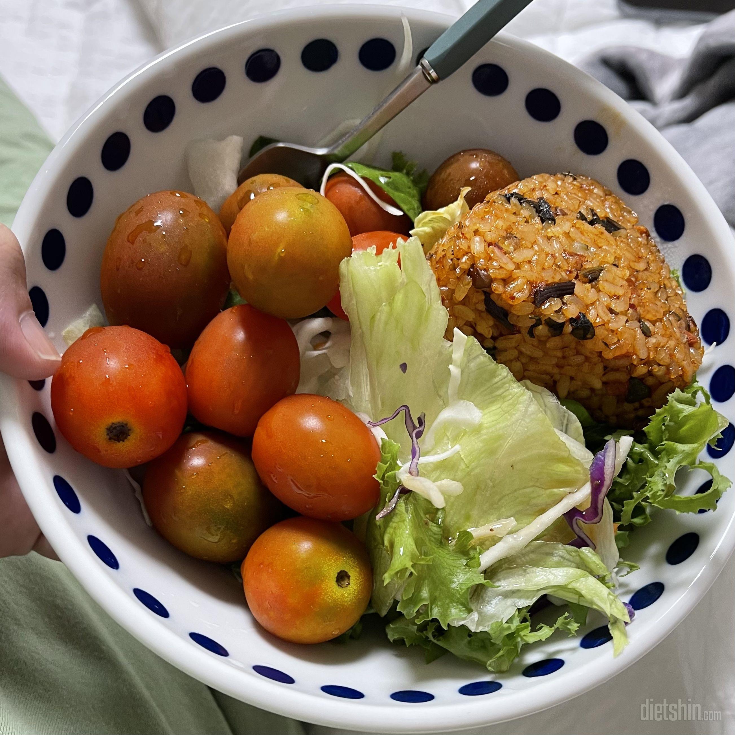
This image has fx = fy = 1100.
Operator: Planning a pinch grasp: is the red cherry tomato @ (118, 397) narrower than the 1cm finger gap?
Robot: no
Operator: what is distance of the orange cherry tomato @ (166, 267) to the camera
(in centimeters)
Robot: about 26.5cm
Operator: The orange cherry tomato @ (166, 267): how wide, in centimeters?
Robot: about 3.1cm
